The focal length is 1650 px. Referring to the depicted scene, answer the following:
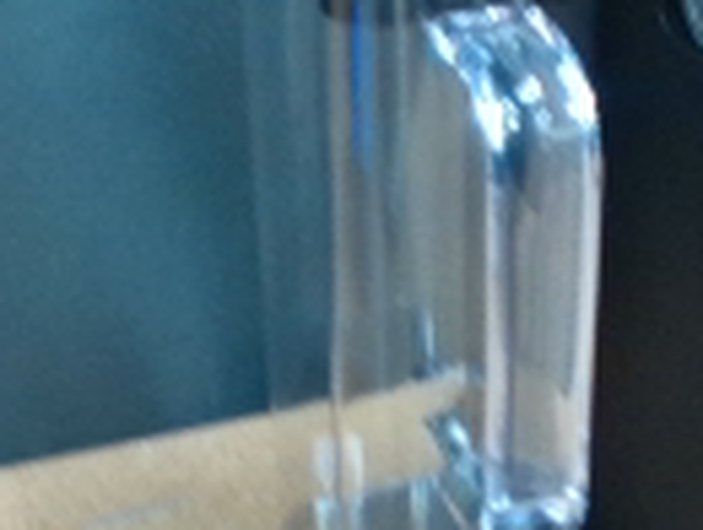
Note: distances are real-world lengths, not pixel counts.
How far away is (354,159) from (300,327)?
9.7 cm

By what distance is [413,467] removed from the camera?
19.33 inches

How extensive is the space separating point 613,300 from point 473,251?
2.86 inches

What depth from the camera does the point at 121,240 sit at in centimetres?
67.0

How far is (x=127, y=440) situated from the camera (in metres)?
0.720

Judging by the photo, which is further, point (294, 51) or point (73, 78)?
point (73, 78)

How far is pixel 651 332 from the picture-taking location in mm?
458

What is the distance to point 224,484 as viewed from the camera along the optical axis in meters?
0.692

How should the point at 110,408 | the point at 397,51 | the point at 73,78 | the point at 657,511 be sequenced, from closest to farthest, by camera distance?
1. the point at 397,51
2. the point at 657,511
3. the point at 73,78
4. the point at 110,408

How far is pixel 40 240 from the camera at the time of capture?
66.0 centimetres

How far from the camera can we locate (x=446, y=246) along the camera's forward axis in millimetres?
432

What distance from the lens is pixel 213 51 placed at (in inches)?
25.19

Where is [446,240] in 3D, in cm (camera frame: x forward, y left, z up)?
(43.1, -2.4, 0.6)

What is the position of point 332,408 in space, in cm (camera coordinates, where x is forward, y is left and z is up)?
(49.3, 0.6, -4.2)

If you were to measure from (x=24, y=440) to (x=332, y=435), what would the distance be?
247 millimetres

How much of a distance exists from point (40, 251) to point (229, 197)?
8.0 cm

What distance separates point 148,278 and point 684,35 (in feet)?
1.078

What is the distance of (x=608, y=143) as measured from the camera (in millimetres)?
453

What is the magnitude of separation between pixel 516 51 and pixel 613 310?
0.340ft

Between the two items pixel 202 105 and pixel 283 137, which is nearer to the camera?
pixel 283 137

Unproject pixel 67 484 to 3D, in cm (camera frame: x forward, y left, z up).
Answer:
(69.4, 12.0, -9.3)

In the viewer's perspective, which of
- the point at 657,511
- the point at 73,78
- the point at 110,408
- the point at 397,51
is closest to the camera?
the point at 397,51

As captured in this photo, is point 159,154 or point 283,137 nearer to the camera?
point 283,137
